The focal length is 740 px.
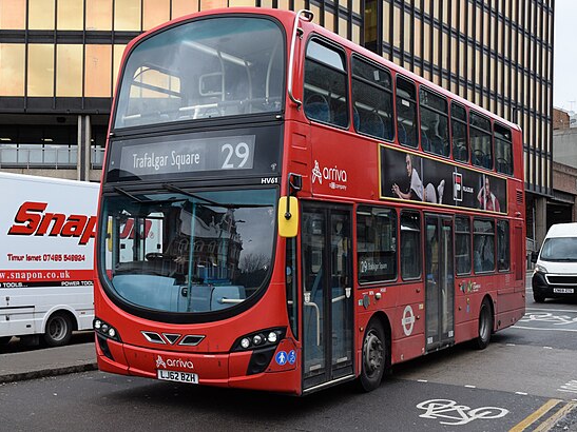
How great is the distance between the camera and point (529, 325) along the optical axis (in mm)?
17631

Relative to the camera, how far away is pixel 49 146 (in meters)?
34.4

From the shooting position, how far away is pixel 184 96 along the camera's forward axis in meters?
8.22

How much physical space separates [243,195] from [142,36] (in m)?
2.62

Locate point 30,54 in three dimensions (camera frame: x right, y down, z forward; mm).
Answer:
(-11800, -7393, 33893)

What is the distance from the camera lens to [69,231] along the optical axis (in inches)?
552

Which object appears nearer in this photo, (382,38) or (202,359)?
(202,359)

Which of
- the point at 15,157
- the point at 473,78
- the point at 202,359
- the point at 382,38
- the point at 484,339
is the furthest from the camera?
the point at 473,78

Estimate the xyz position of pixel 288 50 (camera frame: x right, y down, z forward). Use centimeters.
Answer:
(0, -175, 786)

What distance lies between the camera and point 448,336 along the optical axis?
11766 millimetres

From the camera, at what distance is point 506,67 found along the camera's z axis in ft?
187

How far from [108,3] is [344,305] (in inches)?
1153

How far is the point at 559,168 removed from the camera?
2500 inches

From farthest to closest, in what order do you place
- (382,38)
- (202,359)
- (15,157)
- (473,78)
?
(473,78) → (382,38) → (15,157) → (202,359)

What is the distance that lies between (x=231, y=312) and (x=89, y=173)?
93.4 ft

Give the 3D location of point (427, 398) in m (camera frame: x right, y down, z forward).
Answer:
(1.70, 2.24, 9.13)

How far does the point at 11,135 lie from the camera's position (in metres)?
36.3

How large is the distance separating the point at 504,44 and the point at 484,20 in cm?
343

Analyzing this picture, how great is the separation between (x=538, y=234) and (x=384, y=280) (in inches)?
2095

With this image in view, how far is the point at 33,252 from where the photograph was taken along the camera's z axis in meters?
13.2

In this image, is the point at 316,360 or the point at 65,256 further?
the point at 65,256

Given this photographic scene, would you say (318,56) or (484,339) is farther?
(484,339)

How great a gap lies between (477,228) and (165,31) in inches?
272
